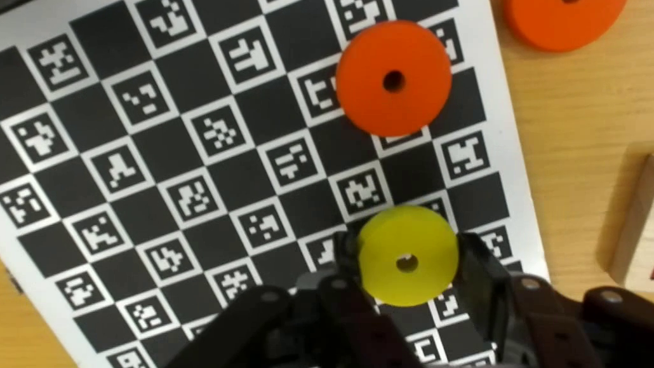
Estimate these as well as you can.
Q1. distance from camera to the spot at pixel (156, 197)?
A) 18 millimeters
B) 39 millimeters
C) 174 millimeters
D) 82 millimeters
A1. C

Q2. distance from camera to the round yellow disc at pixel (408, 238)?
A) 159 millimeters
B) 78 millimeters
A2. A

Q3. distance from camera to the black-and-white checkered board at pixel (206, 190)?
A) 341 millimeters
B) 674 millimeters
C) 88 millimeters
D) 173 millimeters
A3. D

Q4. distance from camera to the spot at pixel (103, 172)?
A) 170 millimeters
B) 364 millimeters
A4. A

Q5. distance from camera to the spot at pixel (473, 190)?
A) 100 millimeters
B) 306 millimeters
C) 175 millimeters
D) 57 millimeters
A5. C

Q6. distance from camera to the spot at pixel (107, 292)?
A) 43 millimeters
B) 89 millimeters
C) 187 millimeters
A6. C

